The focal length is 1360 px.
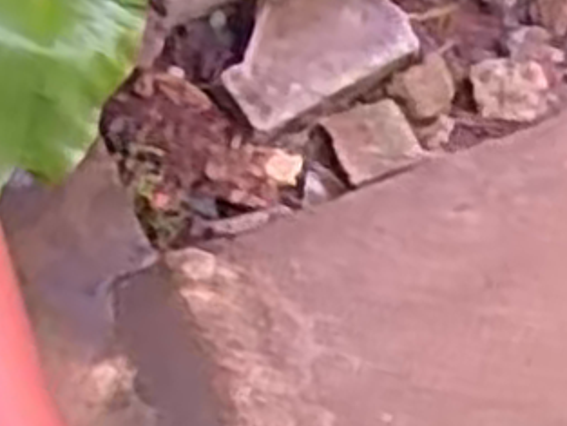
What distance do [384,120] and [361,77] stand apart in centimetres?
7.2

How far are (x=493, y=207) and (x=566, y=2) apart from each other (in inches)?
15.19

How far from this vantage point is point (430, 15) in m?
1.948

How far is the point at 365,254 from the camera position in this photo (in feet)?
5.687

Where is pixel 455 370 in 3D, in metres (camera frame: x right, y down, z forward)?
(0.211, 0.193, 1.661)

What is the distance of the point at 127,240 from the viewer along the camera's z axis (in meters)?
1.719

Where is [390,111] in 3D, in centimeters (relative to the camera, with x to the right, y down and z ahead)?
(14.6, -13.8, 184.6)

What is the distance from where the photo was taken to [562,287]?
1735 millimetres

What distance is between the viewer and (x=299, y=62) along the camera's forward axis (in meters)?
1.787

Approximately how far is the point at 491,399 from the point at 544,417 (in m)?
0.067

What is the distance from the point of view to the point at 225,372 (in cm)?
163.1

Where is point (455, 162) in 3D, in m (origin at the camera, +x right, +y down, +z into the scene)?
(0.230, -0.068, 1.805)

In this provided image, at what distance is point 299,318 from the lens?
167.3 cm

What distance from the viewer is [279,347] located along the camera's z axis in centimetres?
165.1

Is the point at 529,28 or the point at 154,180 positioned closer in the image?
the point at 154,180

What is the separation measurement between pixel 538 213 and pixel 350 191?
0.254 m

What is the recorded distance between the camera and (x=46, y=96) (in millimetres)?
1262

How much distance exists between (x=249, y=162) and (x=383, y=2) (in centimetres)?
29.6

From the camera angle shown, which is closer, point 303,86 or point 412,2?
point 303,86

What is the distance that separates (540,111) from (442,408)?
47.5cm
